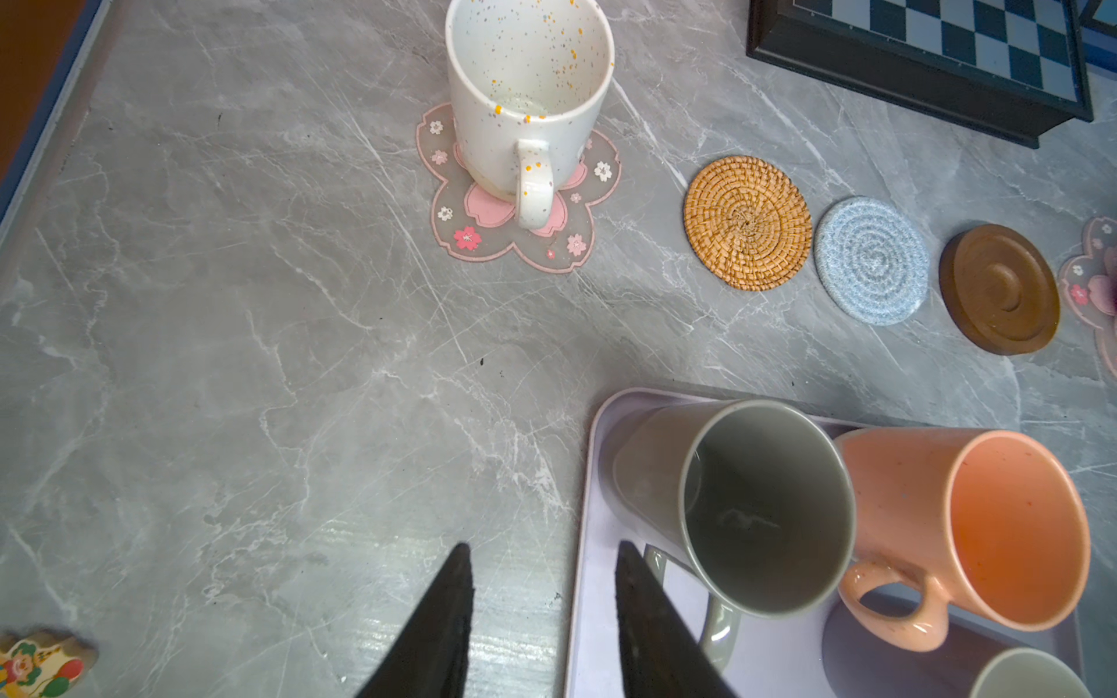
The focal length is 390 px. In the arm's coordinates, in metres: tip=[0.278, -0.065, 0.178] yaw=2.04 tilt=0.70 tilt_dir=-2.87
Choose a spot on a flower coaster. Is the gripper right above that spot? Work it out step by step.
Flower coaster: at (475, 226)
Spot straight below the gripper: (498, 484)
Error right in the image ~ -0.021 m
Error up in the image ~ 0.167 m
Image right, in the arm's axes = (cos(yaw), sin(yaw)) = (cos(2.04), sin(2.04)) = (-0.452, 0.892)
Image up, in the arm's axes = (-sin(yaw), cos(yaw)) = (-0.892, -0.452)
Move = error right * image right + error up * image up = -0.021 * (-0.452, 0.892) + 0.167 * (-0.892, -0.452) = (-0.139, -0.094) m
Target = tip + move = (0.278, -0.065) + (-0.139, -0.094) = (0.139, -0.159) m
Distance to move = sqrt((-0.139)**2 + (-0.094)**2) = 0.168 m
Lined up (within 0.02 m)? 0.168 >= 0.02, so no
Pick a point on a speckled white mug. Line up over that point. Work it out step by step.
Speckled white mug: at (529, 52)
Spot straight below the gripper: (498, 484)
Error right in the image ~ 0.012 m
Error up in the image ~ 0.258 m
Image right, in the arm's axes = (cos(yaw), sin(yaw)) = (cos(2.04), sin(2.04)) = (-0.452, 0.892)
Image up, in the arm's axes = (-sin(yaw), cos(yaw)) = (-0.892, -0.452)
Move = error right * image right + error up * image up = 0.012 * (-0.452, 0.892) + 0.258 * (-0.892, -0.452) = (-0.236, -0.106) m
Target = tip + move = (0.278, -0.065) + (-0.236, -0.106) = (0.042, -0.171) m
Distance to move = sqrt((-0.236)**2 + (-0.106)**2) = 0.259 m
Lined up to begin with (within 0.02 m)? 0.259 >= 0.02, so no
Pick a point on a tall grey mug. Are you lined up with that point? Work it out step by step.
Tall grey mug: at (730, 473)
Spot straight below the gripper: (498, 484)
Error right in the image ~ 0.140 m
Error up in the image ~ 0.008 m
Image right, in the arm's axes = (cos(yaw), sin(yaw)) = (cos(2.04), sin(2.04)) = (-0.452, 0.892)
Image up, in the arm's axes = (-sin(yaw), cos(yaw)) = (-0.892, -0.452)
Move = error right * image right + error up * image up = 0.140 * (-0.452, 0.892) + 0.008 * (-0.892, -0.452) = (-0.070, 0.121) m
Target = tip + move = (0.278, -0.065) + (-0.070, 0.121) = (0.208, 0.056) m
Distance to move = sqrt((-0.070)**2 + 0.121**2) = 0.140 m
Lined up (within 0.02 m)? 0.140 >= 0.02, so no
